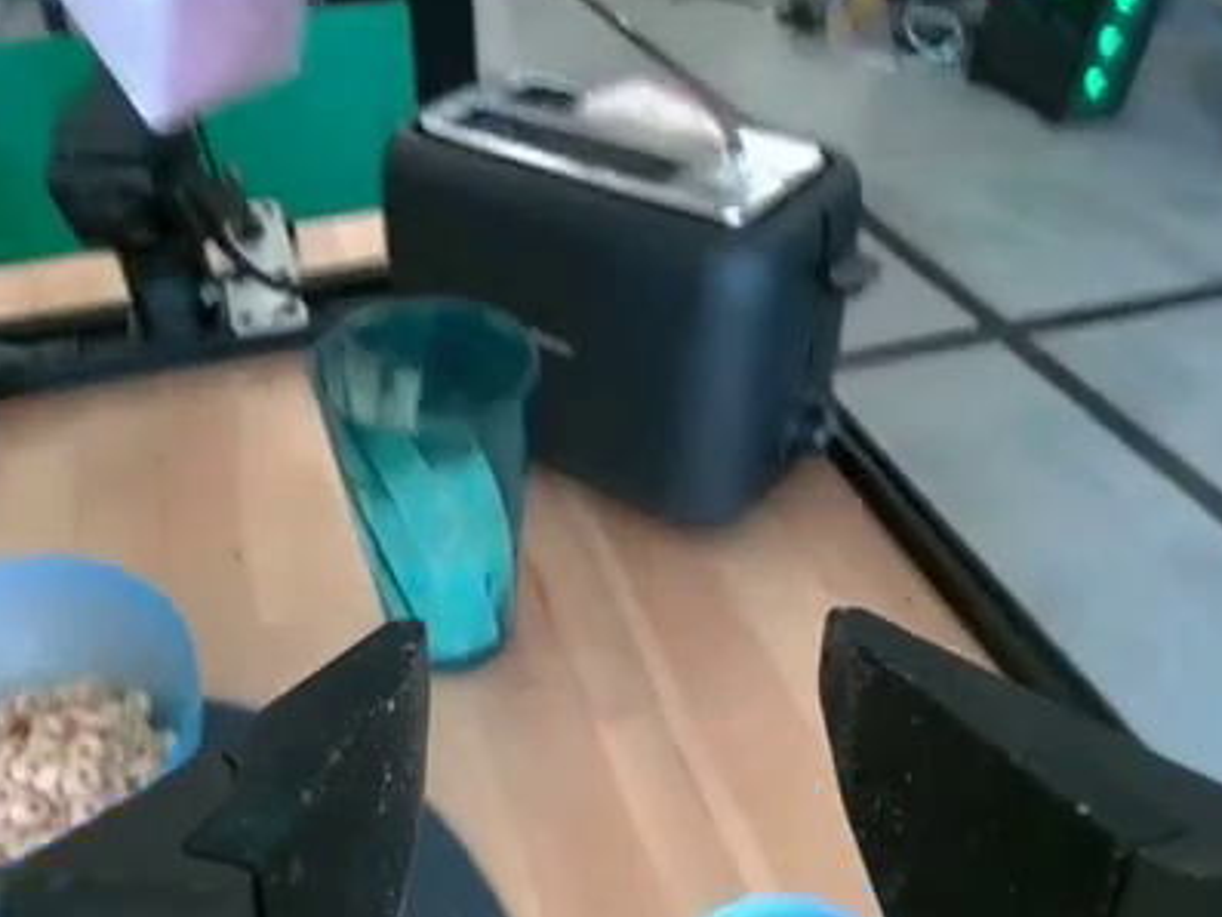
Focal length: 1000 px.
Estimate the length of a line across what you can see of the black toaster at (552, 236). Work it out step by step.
Actual size ~ 25.4 cm
Opposite edges: (388, 153), (830, 378)
Size in pixels = sqrt((830 - 388)**2 + (378 - 153)**2) = 496 px
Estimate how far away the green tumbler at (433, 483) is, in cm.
39.9
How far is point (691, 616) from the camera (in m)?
0.496
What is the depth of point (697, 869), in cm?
39.7
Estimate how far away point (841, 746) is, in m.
0.100
